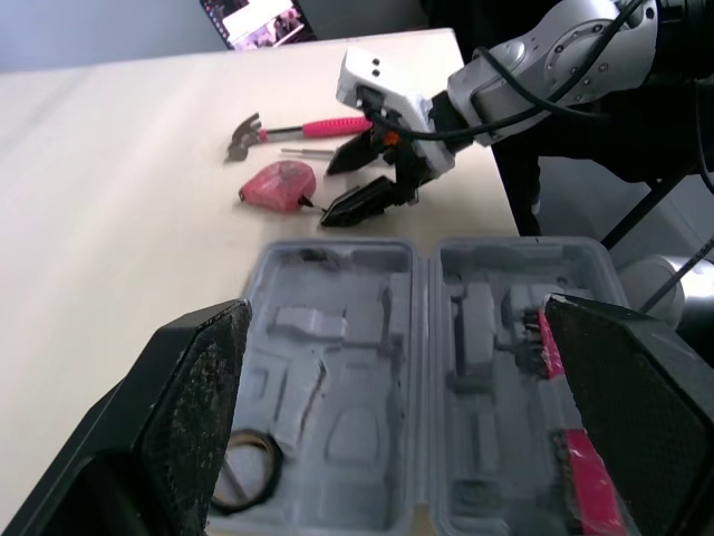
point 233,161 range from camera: 464 mm.
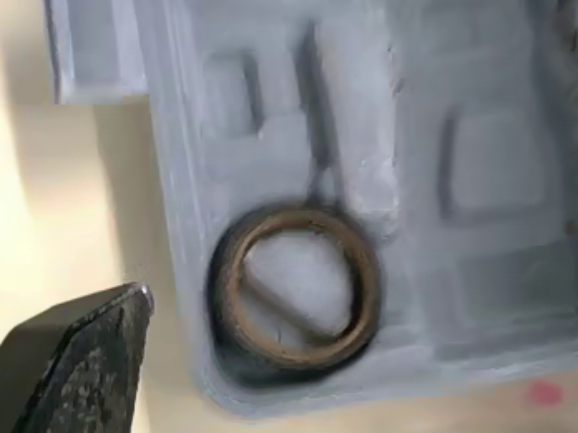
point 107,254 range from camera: 165 mm.
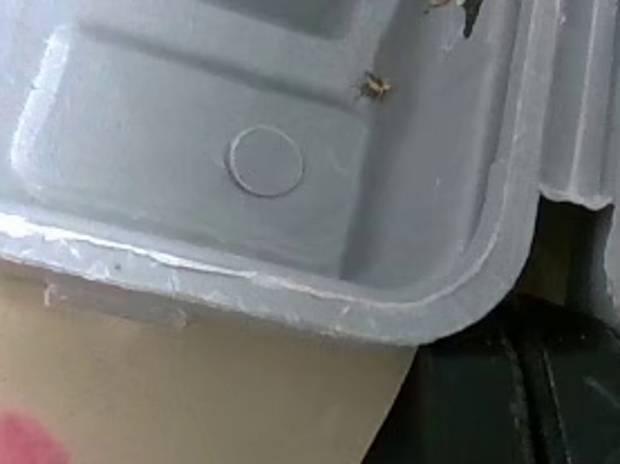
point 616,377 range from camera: 71 mm.
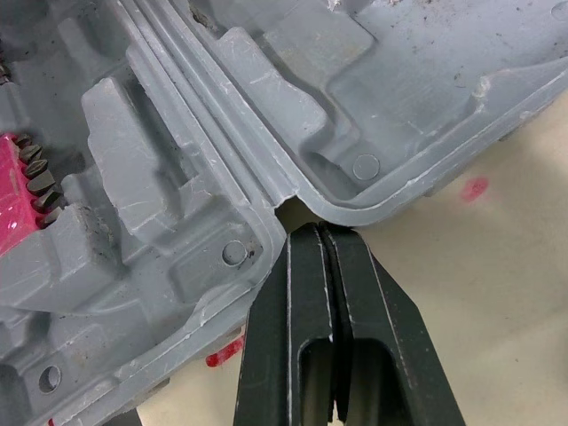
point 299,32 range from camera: 128 mm.
